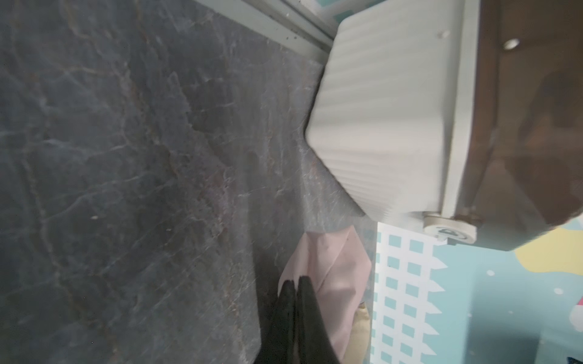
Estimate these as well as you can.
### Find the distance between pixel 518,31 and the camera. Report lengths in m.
0.130

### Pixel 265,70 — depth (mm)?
163

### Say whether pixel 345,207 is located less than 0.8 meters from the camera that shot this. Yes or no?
Yes.

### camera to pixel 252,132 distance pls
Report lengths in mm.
158

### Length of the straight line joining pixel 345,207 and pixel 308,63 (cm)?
20.5

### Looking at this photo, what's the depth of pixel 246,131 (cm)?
15.4

